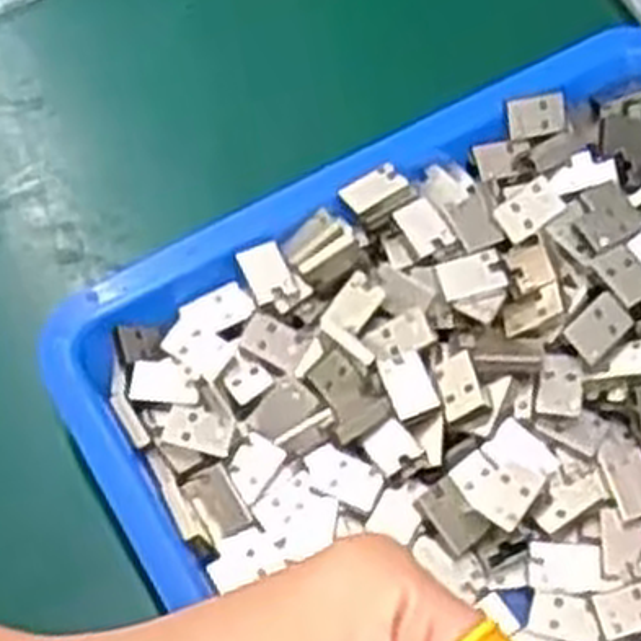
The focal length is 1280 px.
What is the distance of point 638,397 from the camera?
334 mm

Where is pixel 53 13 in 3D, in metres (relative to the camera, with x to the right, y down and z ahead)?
(-0.092, -0.105, 0.439)

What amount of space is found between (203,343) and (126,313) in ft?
0.074

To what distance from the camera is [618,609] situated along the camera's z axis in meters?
0.320

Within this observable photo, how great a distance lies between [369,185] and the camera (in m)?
0.364

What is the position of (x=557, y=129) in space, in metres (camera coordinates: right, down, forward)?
(0.071, -0.057, 0.380)

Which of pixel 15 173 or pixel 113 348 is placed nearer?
pixel 113 348

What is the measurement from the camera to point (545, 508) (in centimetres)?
32.7

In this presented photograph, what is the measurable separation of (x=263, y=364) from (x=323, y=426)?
2.6cm

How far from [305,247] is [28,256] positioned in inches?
3.56

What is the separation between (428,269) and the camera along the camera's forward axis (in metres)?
0.358

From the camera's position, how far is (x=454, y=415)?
1.111 ft

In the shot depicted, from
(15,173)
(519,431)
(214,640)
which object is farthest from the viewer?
(15,173)

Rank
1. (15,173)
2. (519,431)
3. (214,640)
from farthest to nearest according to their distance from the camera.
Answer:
(15,173)
(519,431)
(214,640)

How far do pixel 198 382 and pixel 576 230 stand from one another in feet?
0.369

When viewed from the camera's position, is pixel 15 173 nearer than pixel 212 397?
No

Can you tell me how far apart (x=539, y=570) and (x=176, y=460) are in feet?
0.322

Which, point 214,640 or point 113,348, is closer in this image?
point 214,640

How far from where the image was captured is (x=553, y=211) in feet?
1.173

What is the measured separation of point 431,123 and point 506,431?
98 mm

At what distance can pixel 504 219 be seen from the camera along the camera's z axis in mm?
358

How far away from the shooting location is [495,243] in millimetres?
357

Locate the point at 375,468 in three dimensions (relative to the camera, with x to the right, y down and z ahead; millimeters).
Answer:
(15, 39, 335)
